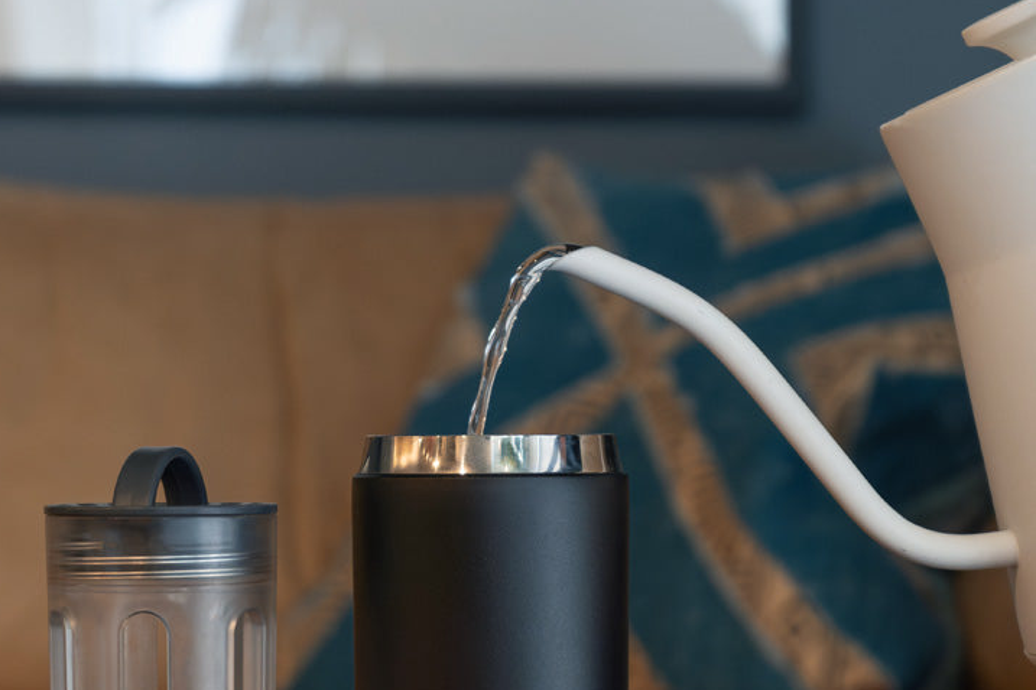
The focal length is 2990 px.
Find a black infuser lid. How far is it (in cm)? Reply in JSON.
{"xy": [159, 529], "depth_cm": 79.3}
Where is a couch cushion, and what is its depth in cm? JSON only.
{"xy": [723, 465], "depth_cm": 169.3}
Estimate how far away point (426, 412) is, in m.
1.794
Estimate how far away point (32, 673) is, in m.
1.831
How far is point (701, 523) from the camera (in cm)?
167.7
